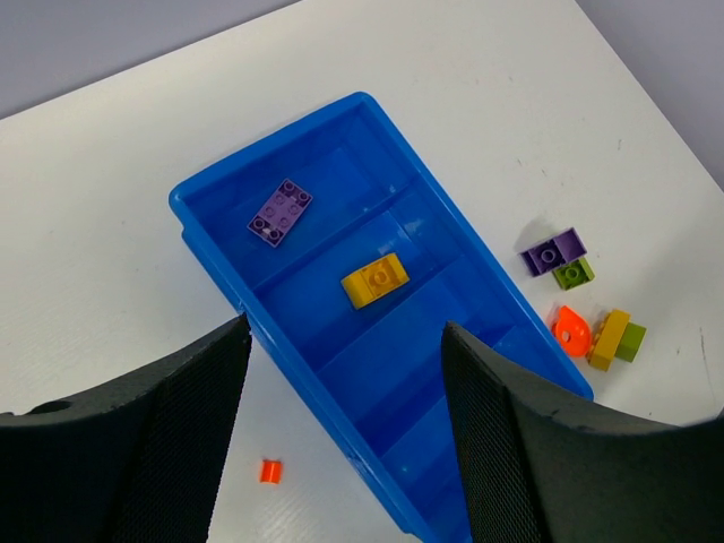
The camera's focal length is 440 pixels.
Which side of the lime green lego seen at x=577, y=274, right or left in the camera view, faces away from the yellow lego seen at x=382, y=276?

right

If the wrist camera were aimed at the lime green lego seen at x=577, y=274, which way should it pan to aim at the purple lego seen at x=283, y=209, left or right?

left

